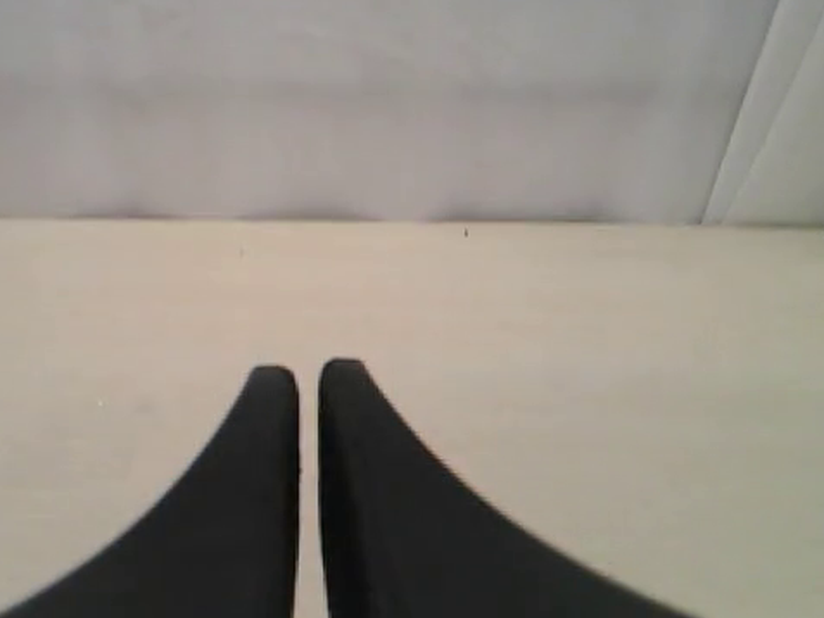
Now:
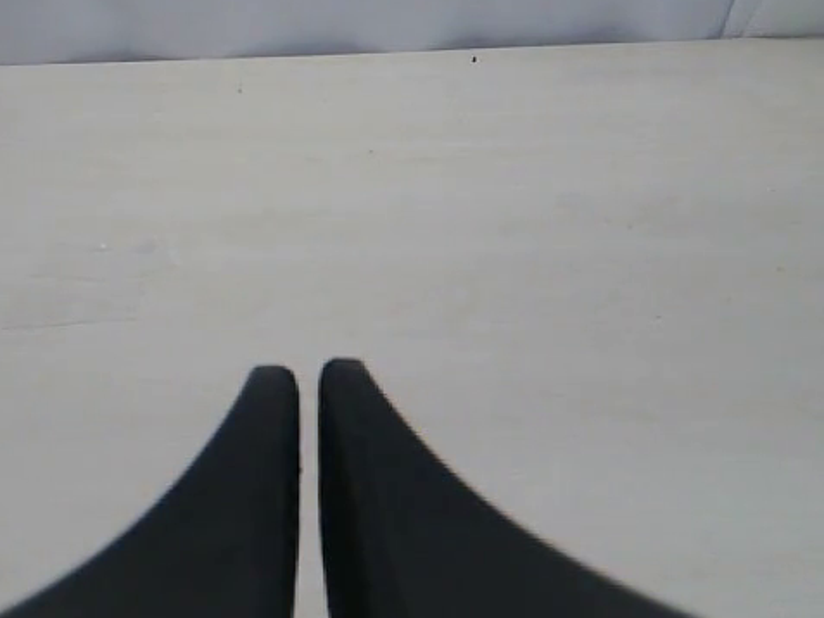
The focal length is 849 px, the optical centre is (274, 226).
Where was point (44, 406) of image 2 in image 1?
[32, 574]
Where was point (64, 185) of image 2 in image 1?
[66, 340]
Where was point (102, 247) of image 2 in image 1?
[100, 405]
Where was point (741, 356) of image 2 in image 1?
[737, 549]
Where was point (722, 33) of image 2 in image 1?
[703, 220]
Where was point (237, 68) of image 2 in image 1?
[240, 230]
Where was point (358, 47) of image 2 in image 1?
[356, 216]
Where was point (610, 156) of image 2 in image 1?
[600, 335]
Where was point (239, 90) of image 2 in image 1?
[241, 252]
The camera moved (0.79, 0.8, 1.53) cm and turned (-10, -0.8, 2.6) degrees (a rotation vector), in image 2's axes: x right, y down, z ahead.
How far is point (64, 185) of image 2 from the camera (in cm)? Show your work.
Same point in image 1: (66, 340)
Lens distortion: small
With the camera's turn undone = (66, 340) rotated by (10, 0.8, -2.6) degrees = (82, 200)
Disparity in x = 82 - 64 = 18 px
Pixels from centre = 82 - 274 = -192 px
Depth = (focal length * move right - pixels from centre * move ahead) / disparity = (849 * 0.79 - (-192) * 1.53) / 18 = (670.71 - (-293.76)) / 18 = 964.47 / 18 = 53.6 cm
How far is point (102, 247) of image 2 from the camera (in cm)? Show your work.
Same point in image 1: (100, 405)
Lens distortion: small
With the camera's turn undone = (100, 405) rotated by (10, 0.8, -2.6) degrees = (121, 261)
Disparity in x = 121 - 102 = 19 px
Pixels from centre = 121 - 274 = -153 px
Depth = (focal length * move right - pixels from centre * move ahead) / disparity = (849 * 0.79 - (-153) * 1.53) / 19 = (670.71 - (-234.09)) / 19 = 904.8 / 19 = 47.6 cm
